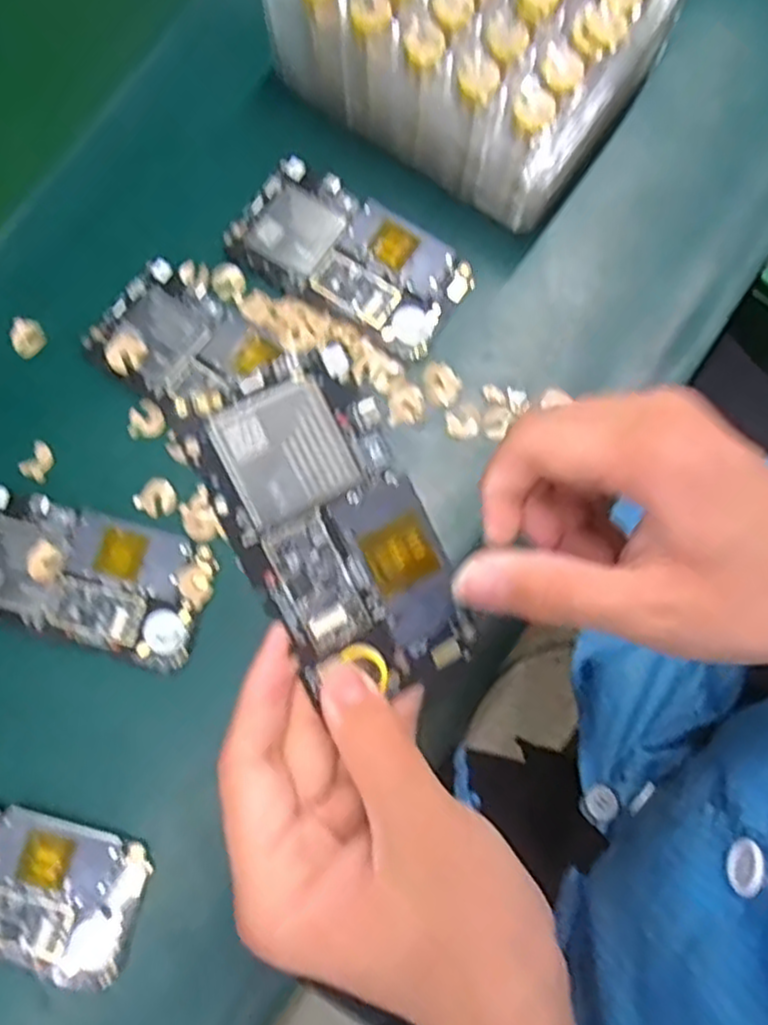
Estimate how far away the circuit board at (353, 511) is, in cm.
25.9
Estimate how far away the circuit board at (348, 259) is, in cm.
40.0
